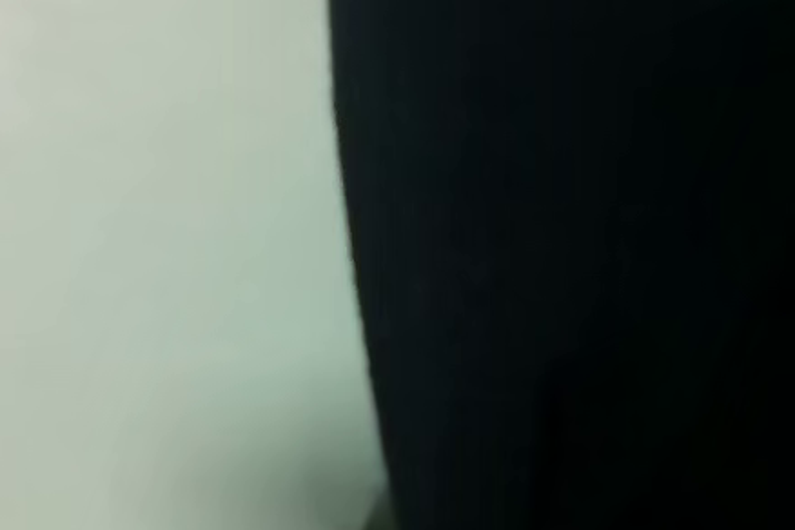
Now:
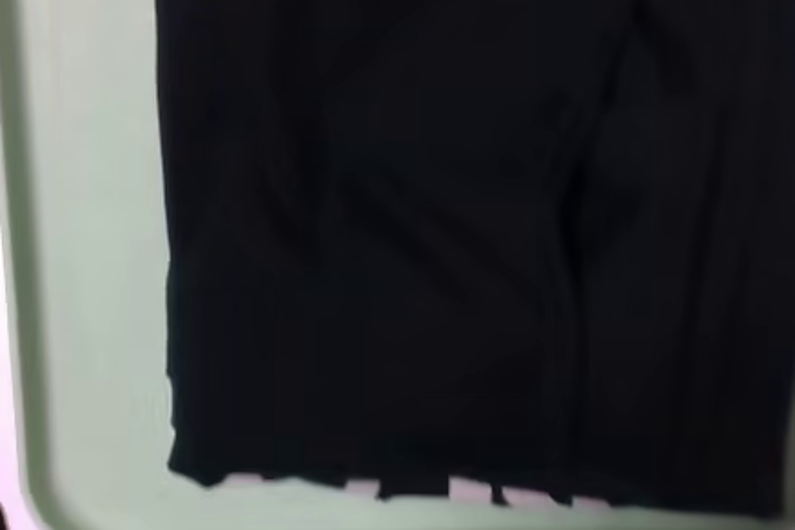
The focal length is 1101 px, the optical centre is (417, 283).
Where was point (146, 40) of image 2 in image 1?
out of view
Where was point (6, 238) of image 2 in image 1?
out of view
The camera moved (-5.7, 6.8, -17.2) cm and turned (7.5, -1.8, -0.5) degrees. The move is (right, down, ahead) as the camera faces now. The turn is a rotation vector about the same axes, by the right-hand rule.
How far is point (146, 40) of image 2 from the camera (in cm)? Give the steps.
Match in image 1: out of view, so can't triangulate
Depth ≈ 35.2 cm
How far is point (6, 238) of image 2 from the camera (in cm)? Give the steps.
Match in image 1: out of view, so can't triangulate
Depth ≈ 36.1 cm
